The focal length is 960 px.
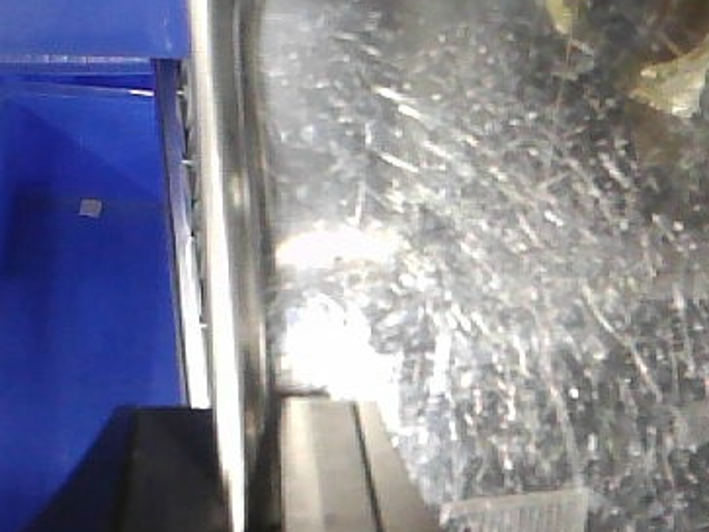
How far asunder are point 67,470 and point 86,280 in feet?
0.641

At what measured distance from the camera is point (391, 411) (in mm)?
165

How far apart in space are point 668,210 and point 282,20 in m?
0.080

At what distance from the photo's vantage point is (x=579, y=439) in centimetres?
17.5

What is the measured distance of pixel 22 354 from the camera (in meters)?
0.817

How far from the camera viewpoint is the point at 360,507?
0.096 meters

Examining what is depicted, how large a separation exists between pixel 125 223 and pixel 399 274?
769mm

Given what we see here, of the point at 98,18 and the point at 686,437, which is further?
the point at 98,18

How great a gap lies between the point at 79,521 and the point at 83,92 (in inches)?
29.36

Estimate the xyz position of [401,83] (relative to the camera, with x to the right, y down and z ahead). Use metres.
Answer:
(0.008, -0.033, 0.173)

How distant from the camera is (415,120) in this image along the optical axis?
0.174 meters

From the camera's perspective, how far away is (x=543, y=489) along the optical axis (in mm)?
173

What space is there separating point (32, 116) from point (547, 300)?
71.0 cm

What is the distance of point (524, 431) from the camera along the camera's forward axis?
172 millimetres

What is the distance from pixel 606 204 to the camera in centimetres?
18.5

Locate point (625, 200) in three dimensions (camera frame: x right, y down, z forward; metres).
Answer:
(0.050, -0.012, 0.187)

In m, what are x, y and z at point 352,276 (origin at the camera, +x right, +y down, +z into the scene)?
(0.000, 0.002, 0.163)

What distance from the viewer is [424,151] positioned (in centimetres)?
17.4

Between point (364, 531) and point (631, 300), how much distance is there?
10.4cm

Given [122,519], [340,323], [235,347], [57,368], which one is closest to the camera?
[122,519]

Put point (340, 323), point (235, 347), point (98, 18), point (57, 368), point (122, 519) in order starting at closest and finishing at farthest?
point (122, 519), point (235, 347), point (340, 323), point (98, 18), point (57, 368)

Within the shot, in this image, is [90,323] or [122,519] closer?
[122,519]
